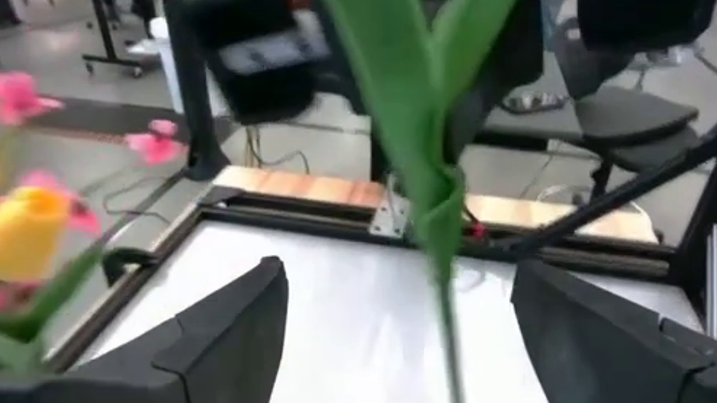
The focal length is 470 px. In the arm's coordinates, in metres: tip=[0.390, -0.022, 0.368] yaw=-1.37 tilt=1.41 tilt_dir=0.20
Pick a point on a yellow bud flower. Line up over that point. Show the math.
Yellow bud flower: pixel (13, 241)
Going straight down, the gripper lands: below the picture
Offset right in the picture ≈ -0.157 m
Offset up in the picture ≈ 0.077 m
Picture right, in the arm's axes = (cos(yaw), sin(yaw)) = (cos(-1.37), sin(-1.37)) = (0.199, -0.980)
Picture up, in the arm's axes = (-sin(yaw), cos(yaw)) = (0.980, 0.199)
Move = offset right × picture right + offset up × picture up = -0.157 × (0.199, -0.980) + 0.077 × (0.980, 0.199) = (0.044, 0.169) m
Target = tip + move = (0.390, -0.022) + (0.044, 0.169) = (0.434, 0.147) m
Length of the move = √(0.044² + 0.169²) = 0.175 m
Already lined up (within 0.02 m)? 0.175 ≥ 0.02, so no
